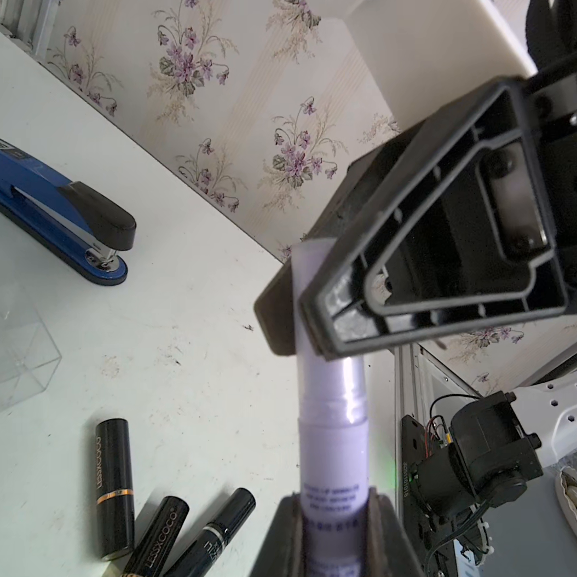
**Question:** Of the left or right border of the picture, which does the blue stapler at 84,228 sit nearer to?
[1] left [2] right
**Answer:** [1]

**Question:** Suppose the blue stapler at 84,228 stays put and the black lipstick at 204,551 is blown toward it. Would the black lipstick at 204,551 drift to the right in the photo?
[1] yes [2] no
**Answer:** [2]

